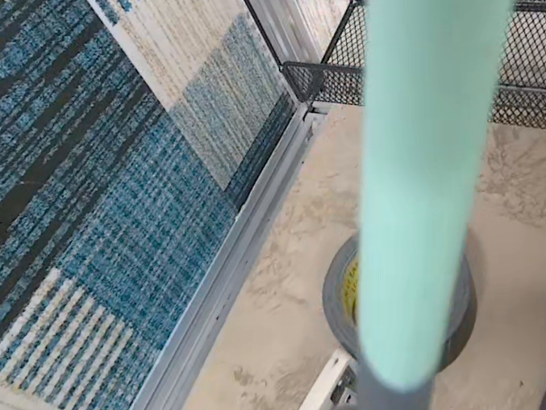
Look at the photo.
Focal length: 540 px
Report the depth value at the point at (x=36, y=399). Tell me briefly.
Maybe 0.451 metres.
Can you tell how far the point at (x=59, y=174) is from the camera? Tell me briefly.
Roughly 0.425 metres from the viewpoint.
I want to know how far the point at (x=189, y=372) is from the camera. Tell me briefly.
Roughly 0.486 metres from the viewpoint.
